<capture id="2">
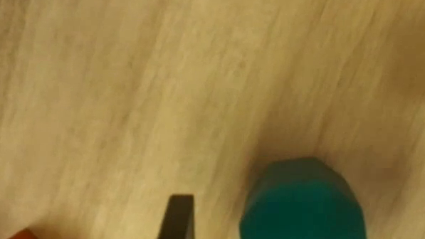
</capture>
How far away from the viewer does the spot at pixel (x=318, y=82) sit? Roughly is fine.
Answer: 18 centimetres
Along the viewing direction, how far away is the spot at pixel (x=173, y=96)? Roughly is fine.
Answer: 19 centimetres
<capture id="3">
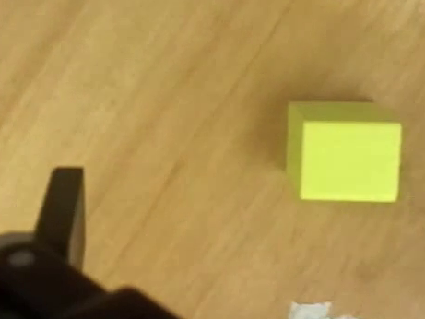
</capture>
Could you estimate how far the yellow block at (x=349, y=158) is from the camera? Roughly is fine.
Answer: 24 centimetres
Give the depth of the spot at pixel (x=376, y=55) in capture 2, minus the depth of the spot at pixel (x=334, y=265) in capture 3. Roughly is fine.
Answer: -10 centimetres
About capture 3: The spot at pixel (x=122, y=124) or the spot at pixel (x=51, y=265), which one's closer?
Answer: the spot at pixel (x=51, y=265)
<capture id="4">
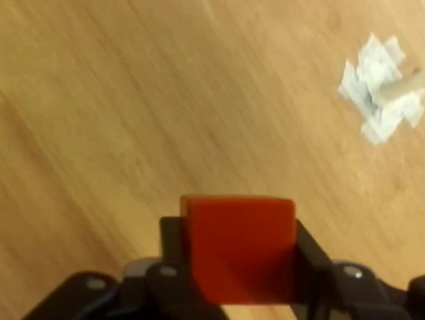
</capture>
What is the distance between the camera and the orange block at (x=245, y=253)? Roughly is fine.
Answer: 15 centimetres
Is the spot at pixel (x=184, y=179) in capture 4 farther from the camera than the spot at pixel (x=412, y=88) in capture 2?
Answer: yes
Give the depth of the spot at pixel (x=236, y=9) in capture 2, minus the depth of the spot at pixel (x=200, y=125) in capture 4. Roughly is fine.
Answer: -4 centimetres
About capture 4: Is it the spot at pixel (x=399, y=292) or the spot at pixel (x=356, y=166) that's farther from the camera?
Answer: the spot at pixel (x=356, y=166)
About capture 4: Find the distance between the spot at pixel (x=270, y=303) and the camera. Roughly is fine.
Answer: 15 centimetres
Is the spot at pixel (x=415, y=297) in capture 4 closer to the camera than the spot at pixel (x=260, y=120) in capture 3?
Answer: yes
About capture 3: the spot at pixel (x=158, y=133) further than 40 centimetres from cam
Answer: no
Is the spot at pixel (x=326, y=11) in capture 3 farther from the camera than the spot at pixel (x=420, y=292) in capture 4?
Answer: yes
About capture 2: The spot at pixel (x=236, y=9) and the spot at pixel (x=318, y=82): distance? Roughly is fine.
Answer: 4 centimetres
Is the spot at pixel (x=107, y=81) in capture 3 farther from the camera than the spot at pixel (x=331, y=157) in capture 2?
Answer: yes
